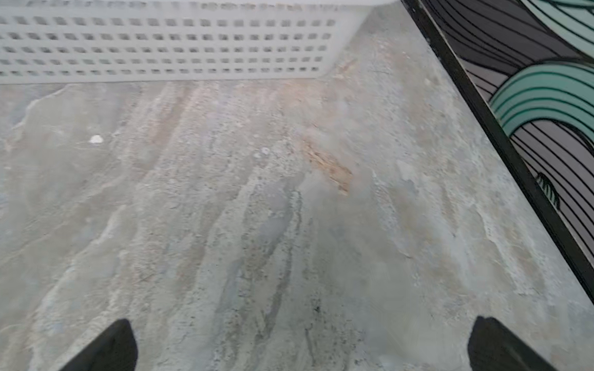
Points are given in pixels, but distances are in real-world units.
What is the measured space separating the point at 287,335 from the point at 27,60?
0.24m

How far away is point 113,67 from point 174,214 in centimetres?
11.3

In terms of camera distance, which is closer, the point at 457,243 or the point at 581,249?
the point at 457,243

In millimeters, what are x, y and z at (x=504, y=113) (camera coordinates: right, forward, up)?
(226, 367, 75)

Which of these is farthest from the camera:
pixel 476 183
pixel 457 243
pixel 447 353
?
pixel 476 183

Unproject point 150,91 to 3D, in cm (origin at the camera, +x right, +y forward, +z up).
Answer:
(-11.9, 27.7, 7.3)

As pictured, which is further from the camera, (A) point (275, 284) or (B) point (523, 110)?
(B) point (523, 110)

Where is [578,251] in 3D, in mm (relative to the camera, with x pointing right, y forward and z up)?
(253, 316, -53)

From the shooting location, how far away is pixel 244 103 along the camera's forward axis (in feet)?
0.93

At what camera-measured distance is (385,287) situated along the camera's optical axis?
0.23m

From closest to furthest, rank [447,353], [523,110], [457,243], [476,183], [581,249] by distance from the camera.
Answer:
[447,353], [457,243], [476,183], [581,249], [523,110]

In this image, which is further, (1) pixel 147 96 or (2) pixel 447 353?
(1) pixel 147 96

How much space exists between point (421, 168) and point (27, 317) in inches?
10.56

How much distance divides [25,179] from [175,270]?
12.0cm

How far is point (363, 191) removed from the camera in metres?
0.26

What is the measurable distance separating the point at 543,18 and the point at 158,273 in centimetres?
37.8

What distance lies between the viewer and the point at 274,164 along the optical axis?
25.9 cm

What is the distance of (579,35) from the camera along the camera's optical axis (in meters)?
0.28

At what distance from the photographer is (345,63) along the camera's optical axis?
318mm

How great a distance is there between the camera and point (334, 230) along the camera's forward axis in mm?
241

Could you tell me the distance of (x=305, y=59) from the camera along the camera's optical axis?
10.39 inches

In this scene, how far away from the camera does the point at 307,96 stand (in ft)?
0.97

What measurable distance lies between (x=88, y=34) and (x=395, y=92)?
244 mm
